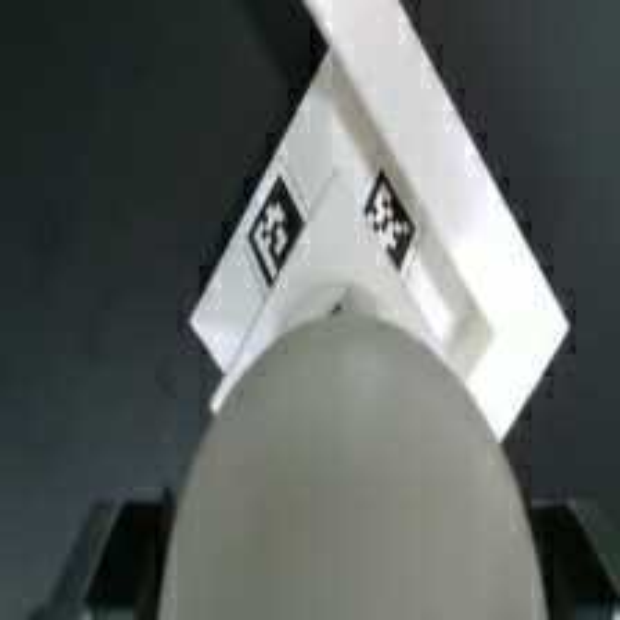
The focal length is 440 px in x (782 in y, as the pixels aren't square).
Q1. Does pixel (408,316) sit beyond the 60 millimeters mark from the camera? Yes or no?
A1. yes

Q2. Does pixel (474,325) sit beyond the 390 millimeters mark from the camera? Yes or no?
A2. no

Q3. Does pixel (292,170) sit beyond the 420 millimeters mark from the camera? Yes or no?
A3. no

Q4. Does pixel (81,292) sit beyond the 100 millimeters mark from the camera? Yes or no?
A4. yes

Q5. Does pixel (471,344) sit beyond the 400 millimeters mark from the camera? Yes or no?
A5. no

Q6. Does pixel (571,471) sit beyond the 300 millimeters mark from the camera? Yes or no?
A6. no

